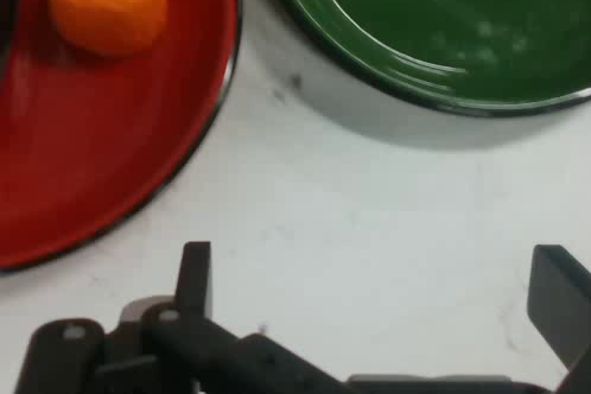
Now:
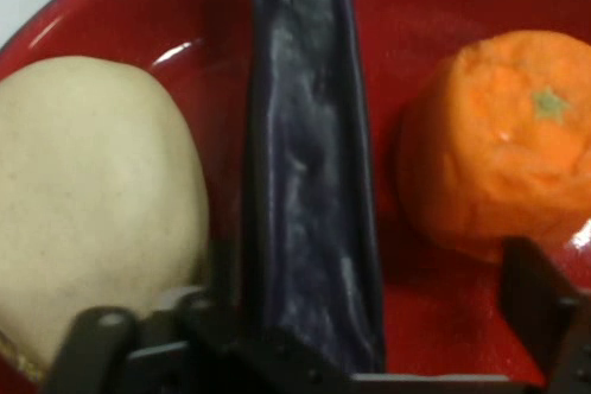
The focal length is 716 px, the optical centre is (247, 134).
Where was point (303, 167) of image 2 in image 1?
out of view
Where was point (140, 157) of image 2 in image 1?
out of view
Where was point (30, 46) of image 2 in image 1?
out of view
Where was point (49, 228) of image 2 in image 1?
out of view
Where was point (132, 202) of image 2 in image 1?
out of view
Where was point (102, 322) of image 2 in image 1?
out of view
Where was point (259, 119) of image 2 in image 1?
out of view
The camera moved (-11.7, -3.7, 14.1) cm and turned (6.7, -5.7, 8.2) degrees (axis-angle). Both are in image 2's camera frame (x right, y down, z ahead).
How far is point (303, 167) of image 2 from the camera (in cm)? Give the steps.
Match in image 1: out of view, so can't triangulate
Estimated depth: about 19.3 cm
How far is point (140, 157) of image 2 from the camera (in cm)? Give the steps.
Match in image 1: out of view, so can't triangulate
Estimated depth: about 18.3 cm
